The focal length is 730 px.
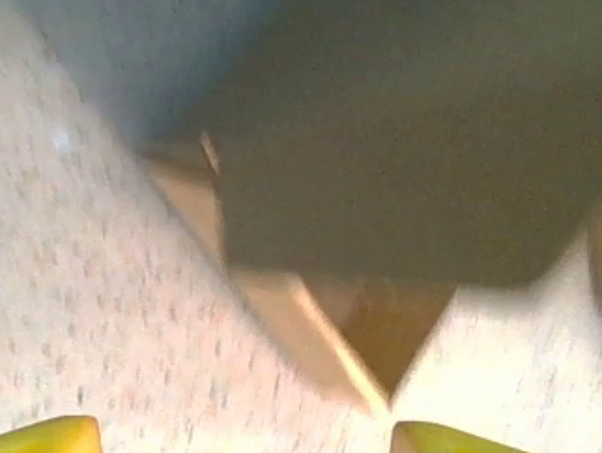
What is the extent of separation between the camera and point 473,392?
37.8 cm

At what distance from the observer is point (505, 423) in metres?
0.389

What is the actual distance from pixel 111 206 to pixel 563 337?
26.9cm

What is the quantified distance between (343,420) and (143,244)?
0.123 meters

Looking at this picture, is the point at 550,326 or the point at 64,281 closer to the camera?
the point at 64,281

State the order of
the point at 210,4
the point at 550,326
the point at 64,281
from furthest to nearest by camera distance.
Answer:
1. the point at 550,326
2. the point at 210,4
3. the point at 64,281

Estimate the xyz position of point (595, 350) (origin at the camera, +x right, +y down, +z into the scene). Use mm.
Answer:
(167, 70, 433)

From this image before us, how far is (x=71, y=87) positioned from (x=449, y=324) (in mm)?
215

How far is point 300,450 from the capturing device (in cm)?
31.8

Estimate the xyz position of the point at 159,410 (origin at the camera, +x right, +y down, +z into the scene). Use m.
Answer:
(-0.055, 0.071, 0.283)

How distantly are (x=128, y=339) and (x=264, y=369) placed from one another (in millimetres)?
63

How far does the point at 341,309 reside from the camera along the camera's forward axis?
32.0 centimetres

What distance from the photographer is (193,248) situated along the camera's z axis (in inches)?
11.57

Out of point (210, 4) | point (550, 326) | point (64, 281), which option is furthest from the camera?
point (550, 326)

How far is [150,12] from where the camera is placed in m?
0.287

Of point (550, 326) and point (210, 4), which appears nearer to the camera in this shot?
point (210, 4)

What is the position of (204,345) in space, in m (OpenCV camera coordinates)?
(-0.039, 0.048, 0.295)

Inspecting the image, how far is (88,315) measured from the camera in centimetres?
26.9

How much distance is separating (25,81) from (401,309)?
176mm

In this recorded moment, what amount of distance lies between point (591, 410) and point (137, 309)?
280 mm

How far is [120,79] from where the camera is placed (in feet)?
0.915

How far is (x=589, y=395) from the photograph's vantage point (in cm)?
42.8
